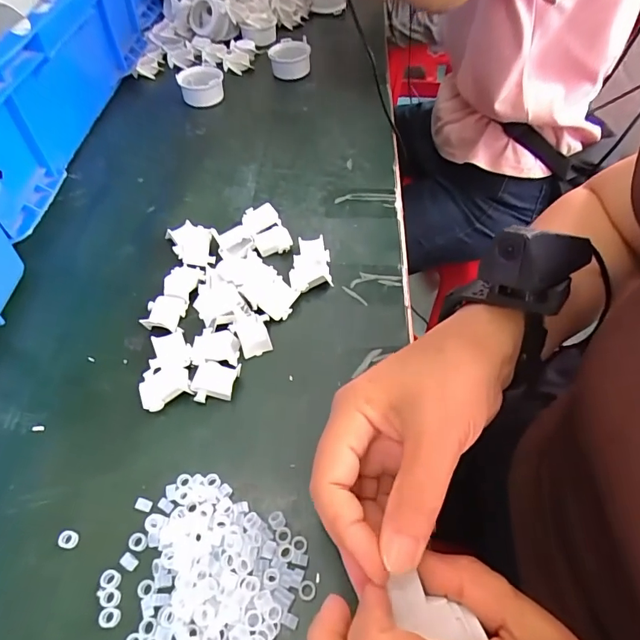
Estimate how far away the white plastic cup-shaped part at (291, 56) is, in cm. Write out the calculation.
Opposite edges: (288, 37), (288, 81)
Actual size ≈ 5.6 cm
Size in the image = 81 − 37 = 44 px
Focal length ≈ 450 px
Distance = focal length × actual size ÷ size in the image = 450 × 5.6 ÷ 44 = 57.3 cm
